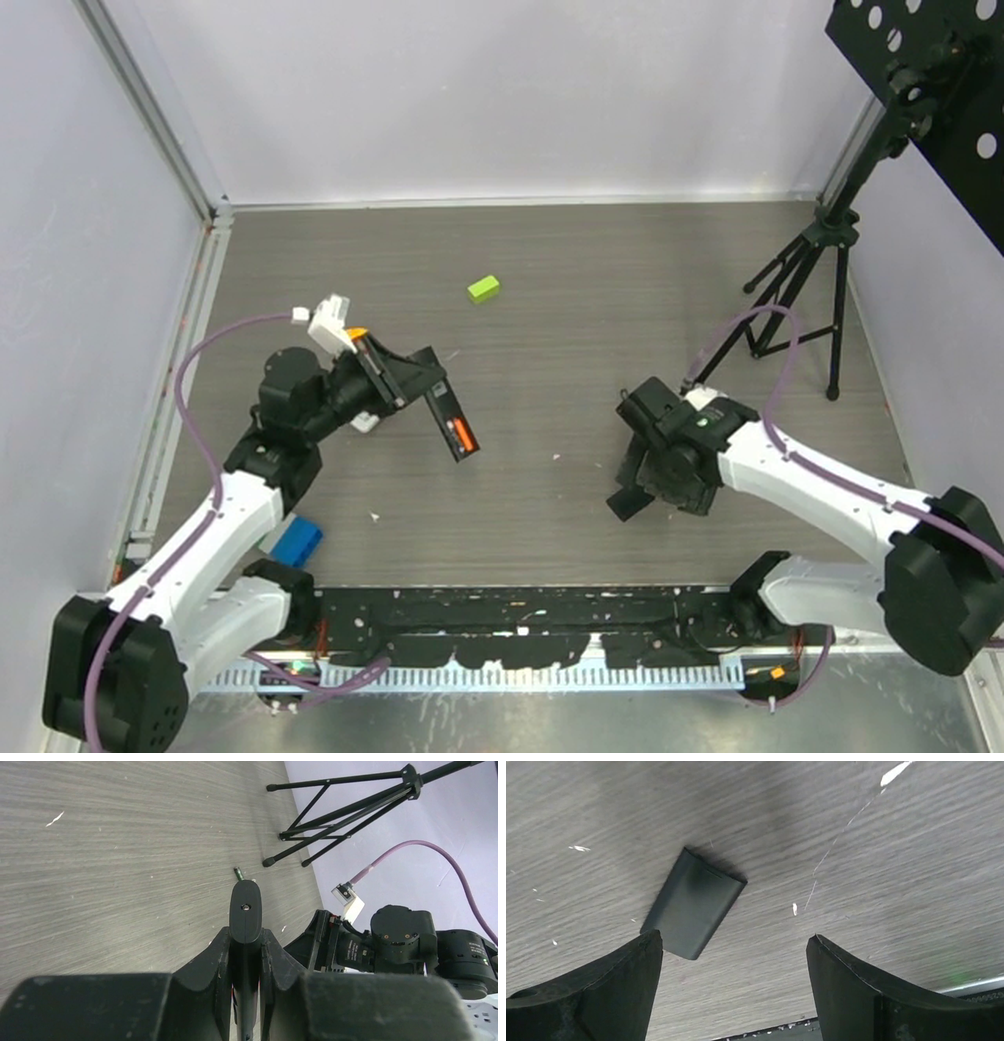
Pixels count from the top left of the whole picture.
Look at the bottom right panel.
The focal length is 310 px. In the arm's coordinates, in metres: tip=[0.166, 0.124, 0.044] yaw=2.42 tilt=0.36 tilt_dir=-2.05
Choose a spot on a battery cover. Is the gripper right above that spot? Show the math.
Battery cover: pixel (693, 904)
Going straight down, the gripper lands at: (741, 900)
Offset right in the image ~ -0.027 m
Offset up in the image ~ -0.001 m
Image right, in the arm's axes = (cos(yaw), sin(yaw)) = (cos(2.42), sin(2.42)) = (-0.751, 0.661)
Image up, in the arm's axes = (-sin(yaw), cos(yaw)) = (-0.661, -0.751)
Move = offset right * image right + offset up * image up = -0.027 * (-0.751, 0.661) + (-0.001) * (-0.661, -0.751) = (0.021, -0.017) m
Target = tip + move = (0.166, 0.124) + (0.021, -0.017) = (0.187, 0.107) m
Distance to move = sqrt(0.021**2 + (-0.017)**2) = 0.027 m
Lined up (within 0.02 m)? 0.027 >= 0.02, so no
